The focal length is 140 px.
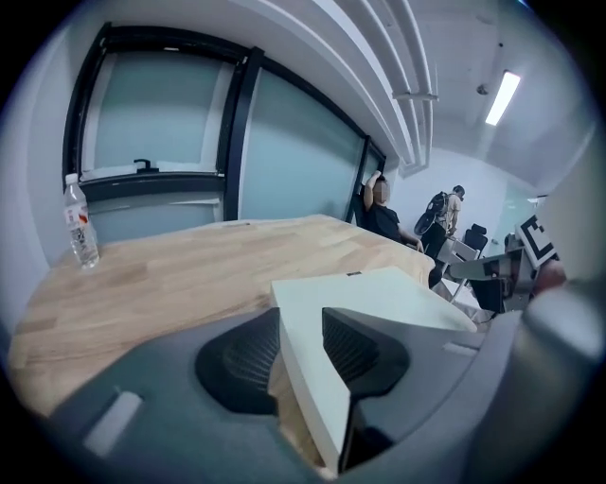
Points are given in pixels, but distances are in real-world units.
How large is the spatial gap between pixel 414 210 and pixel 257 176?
3.491 meters

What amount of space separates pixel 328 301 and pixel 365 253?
0.408m

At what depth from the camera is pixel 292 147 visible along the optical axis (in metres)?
1.051

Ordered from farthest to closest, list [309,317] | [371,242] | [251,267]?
[371,242]
[251,267]
[309,317]

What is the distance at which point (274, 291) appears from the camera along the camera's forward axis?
0.181 meters

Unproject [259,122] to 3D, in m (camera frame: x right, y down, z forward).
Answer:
(-0.287, -0.804, 0.790)

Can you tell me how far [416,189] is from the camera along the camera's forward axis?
2715 mm

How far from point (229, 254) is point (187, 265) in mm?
110

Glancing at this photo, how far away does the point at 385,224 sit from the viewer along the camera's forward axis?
1.291 meters

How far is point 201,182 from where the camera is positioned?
0.665 meters

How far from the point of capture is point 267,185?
3.443 ft

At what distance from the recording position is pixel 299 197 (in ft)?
4.382

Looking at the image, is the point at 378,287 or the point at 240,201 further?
the point at 240,201

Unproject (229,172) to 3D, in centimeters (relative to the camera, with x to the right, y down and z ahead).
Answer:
(-41.1, -38.5, 71.8)

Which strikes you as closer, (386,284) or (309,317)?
(309,317)

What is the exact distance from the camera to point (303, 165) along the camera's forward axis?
121.2cm

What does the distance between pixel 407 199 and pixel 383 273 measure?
3.664 meters

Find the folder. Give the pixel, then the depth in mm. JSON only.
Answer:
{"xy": [379, 288], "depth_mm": 208}
